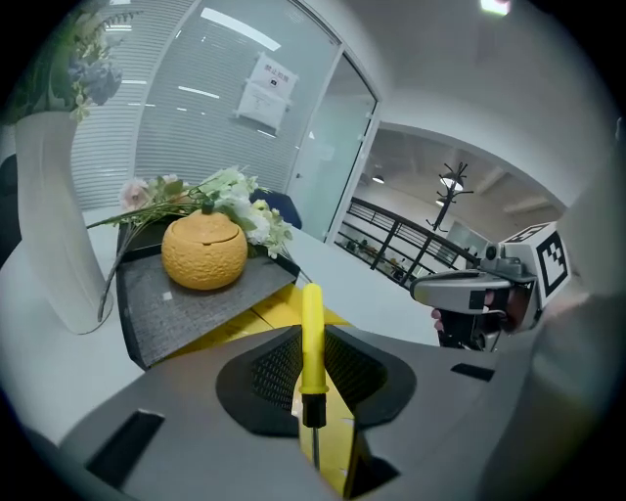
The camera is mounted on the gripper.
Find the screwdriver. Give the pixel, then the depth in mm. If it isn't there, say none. (313,328), 108 mm
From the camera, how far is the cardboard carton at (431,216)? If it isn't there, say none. none
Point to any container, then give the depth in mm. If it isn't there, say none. (278,307), 223 mm
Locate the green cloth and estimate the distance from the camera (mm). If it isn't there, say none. none
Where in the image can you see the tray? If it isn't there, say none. (197,303)
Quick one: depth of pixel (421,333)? 267 mm
